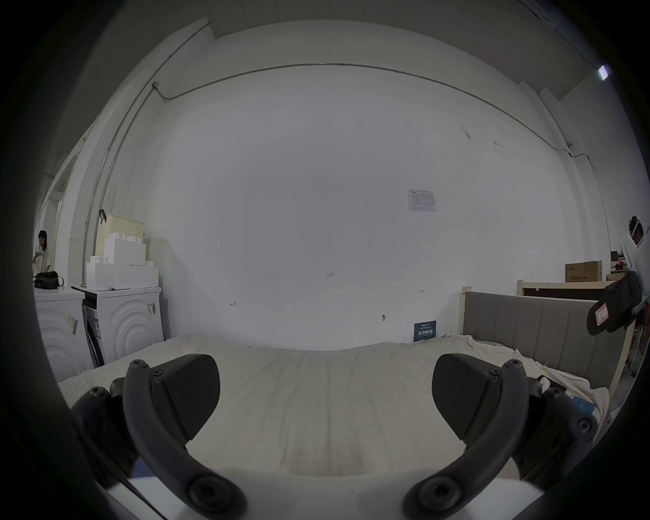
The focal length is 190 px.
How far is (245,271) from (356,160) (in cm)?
107.0

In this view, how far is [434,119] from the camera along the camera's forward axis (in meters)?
1.270

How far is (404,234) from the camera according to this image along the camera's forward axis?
119.4 centimetres

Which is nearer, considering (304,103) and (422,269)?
(422,269)

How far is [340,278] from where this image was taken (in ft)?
3.844

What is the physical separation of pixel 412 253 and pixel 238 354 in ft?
4.032

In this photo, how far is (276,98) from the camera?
1.275 m

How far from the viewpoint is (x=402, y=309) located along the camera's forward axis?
1157 mm

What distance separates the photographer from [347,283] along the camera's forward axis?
46.06 inches

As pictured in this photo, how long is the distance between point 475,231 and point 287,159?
1520 mm

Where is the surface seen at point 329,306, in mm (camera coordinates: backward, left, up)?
(-1157, -27, -280)

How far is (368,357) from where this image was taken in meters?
0.925

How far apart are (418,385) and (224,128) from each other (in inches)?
84.42

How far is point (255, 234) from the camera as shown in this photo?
1191 mm

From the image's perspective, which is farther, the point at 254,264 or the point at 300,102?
the point at 300,102

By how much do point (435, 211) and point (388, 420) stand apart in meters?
1.294

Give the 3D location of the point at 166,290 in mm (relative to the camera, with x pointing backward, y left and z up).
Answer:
(-1158, 1252, -234)

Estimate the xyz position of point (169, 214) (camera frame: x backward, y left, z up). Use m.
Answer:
(-1.202, 1.272, 0.380)

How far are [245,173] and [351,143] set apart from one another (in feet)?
2.638

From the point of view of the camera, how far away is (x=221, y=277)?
1169 mm

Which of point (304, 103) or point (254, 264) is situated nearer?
point (254, 264)
